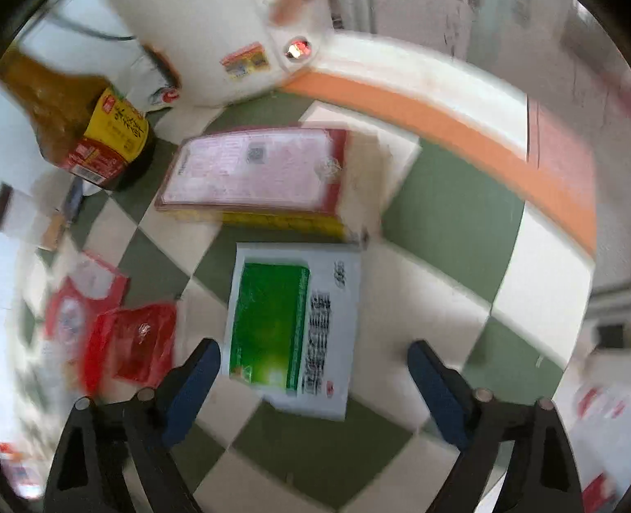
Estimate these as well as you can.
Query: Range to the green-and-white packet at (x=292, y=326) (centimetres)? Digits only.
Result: 12.9
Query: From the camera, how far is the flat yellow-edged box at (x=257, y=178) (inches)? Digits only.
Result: 5.3
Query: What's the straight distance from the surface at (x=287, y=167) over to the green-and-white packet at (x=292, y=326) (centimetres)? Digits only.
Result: 8.5
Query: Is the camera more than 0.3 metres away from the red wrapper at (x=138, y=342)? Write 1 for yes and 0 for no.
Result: 0
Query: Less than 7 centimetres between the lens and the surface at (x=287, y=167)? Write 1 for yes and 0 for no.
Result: 0
